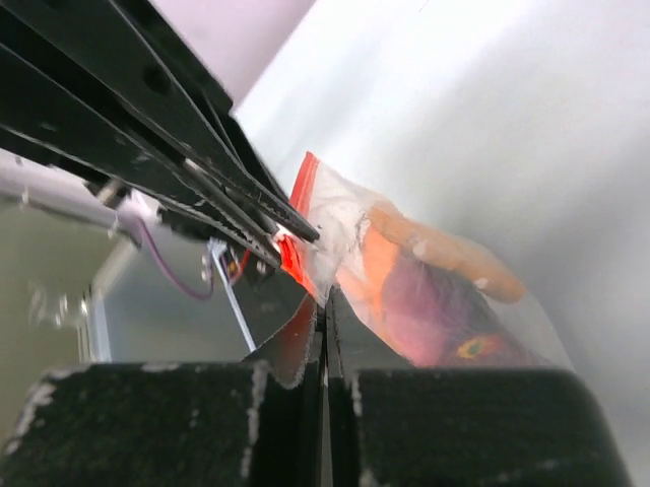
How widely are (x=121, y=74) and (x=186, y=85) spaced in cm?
4.1

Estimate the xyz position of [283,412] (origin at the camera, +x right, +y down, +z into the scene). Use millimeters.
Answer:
(-5, 20, 46)

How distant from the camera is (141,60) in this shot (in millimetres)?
130

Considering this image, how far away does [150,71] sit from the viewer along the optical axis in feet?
0.437

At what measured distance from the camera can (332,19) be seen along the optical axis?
0.677 m

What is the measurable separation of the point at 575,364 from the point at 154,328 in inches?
27.17

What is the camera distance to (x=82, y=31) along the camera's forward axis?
11.9 centimetres

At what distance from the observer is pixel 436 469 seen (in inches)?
1.13

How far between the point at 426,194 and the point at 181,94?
0.362 m

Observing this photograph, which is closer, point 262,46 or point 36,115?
point 36,115

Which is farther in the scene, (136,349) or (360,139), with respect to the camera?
(136,349)

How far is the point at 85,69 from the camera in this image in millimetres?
123

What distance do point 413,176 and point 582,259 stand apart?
8.11 inches

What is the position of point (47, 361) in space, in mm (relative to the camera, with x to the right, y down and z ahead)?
(-665, 284, 942)

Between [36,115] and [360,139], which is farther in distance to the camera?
[360,139]

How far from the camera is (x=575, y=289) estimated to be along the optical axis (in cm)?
33.4

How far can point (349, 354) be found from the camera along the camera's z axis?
83mm
